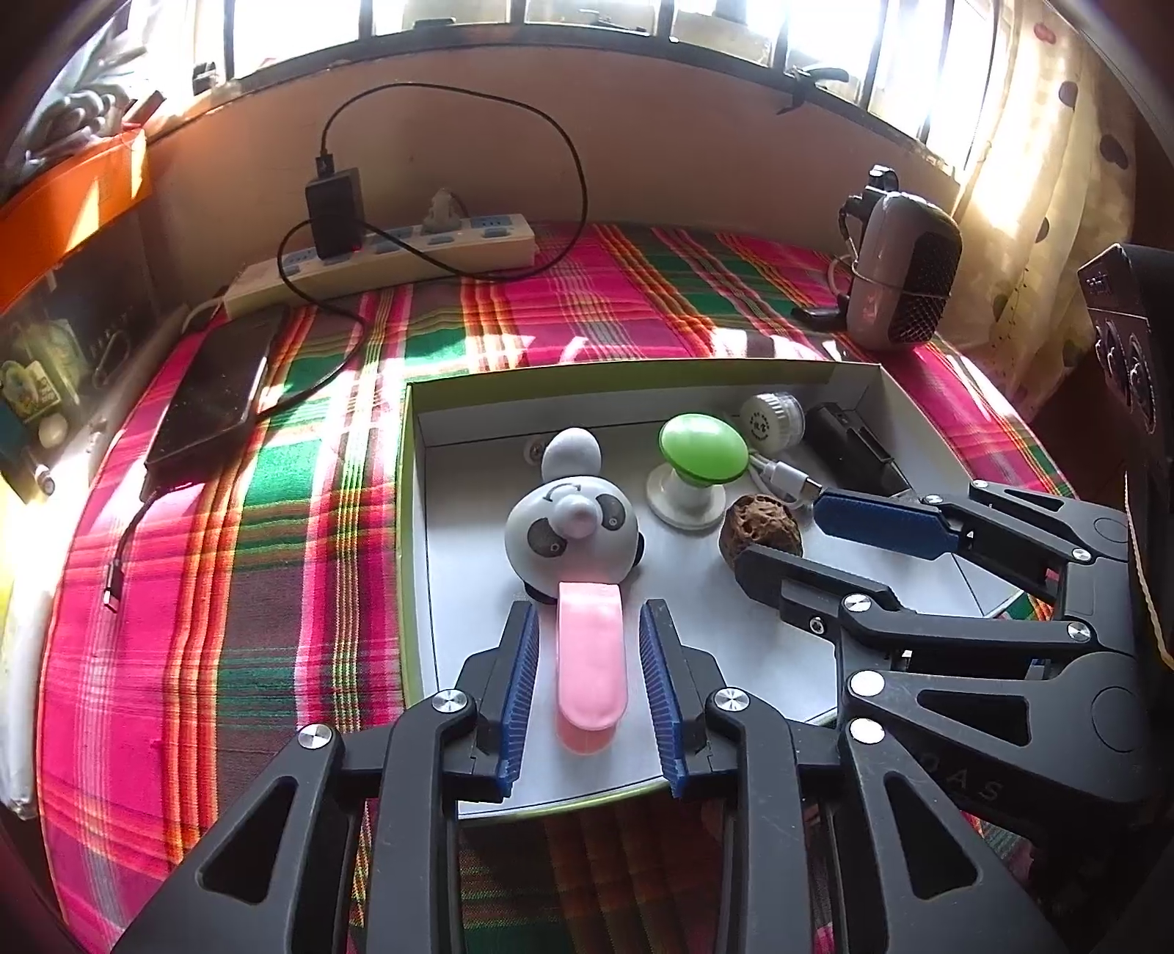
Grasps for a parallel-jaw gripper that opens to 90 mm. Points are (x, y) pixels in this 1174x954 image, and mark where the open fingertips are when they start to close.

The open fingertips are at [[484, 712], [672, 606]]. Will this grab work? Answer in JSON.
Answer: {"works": true}

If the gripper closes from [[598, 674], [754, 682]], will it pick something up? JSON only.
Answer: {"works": false, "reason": "finger_hits_object"}

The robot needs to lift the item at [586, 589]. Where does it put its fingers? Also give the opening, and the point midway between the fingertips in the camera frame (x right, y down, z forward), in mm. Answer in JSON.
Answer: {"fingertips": [[518, 673], [652, 676]], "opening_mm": 40, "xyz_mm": [0, 52, 127]}

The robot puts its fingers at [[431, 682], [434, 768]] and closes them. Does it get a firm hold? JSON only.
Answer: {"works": false, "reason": "misses"}

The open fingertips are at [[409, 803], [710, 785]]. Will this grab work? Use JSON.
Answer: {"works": true}

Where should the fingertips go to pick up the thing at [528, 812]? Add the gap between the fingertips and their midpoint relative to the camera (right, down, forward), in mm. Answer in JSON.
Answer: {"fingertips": [[551, 762], [572, 848]], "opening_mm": 26, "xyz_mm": [-7, 81, 100]}

